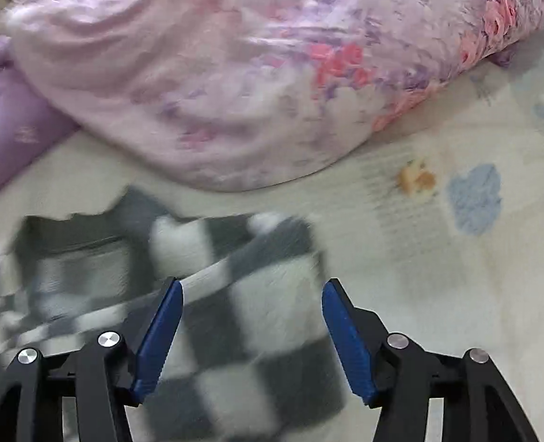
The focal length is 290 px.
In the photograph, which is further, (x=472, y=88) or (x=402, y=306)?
(x=472, y=88)

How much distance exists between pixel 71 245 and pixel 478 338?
1.008 ft

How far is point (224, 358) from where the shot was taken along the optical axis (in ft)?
0.481

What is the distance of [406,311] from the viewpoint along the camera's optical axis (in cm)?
13.2

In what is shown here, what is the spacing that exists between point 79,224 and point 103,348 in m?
0.211

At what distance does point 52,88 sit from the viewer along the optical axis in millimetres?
212

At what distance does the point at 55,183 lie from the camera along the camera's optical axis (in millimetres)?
263

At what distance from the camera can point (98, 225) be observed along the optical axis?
0.707 feet

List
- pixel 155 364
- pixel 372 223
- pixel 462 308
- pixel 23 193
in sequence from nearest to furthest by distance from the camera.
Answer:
1. pixel 155 364
2. pixel 462 308
3. pixel 372 223
4. pixel 23 193

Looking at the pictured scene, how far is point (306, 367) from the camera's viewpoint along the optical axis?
13.3cm

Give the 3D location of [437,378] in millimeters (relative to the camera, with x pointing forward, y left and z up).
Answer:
(60, -44, -41)

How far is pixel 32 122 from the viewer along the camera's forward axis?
10.12 inches

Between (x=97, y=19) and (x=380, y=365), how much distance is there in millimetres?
313

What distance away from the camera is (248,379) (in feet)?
0.452

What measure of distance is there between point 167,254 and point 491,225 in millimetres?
202

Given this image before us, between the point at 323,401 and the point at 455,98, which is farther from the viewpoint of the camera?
the point at 455,98

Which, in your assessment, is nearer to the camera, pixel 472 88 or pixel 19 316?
pixel 472 88

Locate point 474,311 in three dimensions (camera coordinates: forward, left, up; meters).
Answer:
(0.120, -0.106, -0.047)

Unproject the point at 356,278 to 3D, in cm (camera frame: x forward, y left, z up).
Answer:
(14.7, -4.4, -3.0)

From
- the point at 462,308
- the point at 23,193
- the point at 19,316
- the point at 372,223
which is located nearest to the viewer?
the point at 462,308

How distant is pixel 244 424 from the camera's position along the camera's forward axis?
0.127m

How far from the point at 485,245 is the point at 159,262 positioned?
0.201m

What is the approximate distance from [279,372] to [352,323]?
7.2cm
